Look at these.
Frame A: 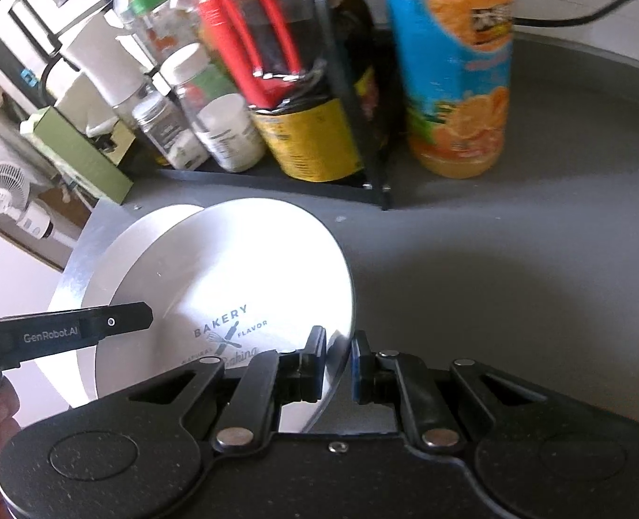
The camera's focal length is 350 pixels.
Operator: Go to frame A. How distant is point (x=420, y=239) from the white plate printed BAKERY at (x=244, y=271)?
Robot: About 14.3cm
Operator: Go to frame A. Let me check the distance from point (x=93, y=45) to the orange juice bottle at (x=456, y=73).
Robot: About 33.4cm
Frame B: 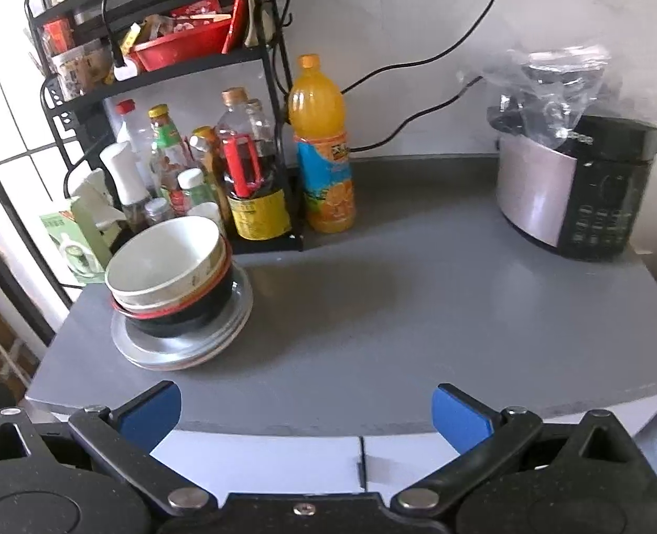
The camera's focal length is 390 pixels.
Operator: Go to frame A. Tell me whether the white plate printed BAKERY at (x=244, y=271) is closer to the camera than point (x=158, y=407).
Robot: No
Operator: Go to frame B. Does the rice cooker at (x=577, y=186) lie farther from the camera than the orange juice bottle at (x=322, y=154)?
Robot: No
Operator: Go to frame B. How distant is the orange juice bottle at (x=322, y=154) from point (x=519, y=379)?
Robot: About 40.7cm
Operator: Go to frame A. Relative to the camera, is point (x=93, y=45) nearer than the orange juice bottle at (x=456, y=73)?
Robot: No
